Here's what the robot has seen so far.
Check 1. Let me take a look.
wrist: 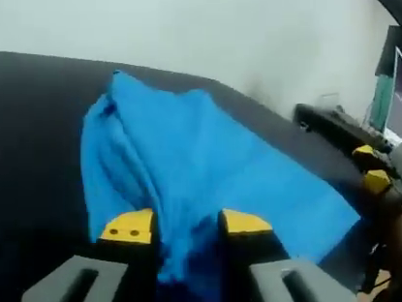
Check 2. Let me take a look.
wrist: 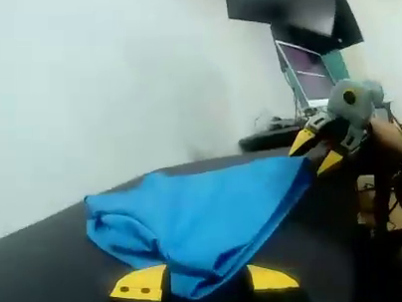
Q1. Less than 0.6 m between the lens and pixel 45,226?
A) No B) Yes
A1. B

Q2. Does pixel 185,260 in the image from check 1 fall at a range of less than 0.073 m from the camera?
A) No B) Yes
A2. A

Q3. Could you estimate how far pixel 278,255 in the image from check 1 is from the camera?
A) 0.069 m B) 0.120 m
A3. A

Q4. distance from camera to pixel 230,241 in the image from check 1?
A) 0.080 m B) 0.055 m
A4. A

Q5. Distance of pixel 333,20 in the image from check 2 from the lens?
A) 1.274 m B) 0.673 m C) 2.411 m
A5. B

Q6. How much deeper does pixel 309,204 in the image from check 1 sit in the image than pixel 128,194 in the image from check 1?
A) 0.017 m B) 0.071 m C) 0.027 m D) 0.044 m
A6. D

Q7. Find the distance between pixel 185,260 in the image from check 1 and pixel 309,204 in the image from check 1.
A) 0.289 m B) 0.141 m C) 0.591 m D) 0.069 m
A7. B

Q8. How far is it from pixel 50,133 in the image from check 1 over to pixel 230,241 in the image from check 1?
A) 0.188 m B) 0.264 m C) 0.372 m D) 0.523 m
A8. A

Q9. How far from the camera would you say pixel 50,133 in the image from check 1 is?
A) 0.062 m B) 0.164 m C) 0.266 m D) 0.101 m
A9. B

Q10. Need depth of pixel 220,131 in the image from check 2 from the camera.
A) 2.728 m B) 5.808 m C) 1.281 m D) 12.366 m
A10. C

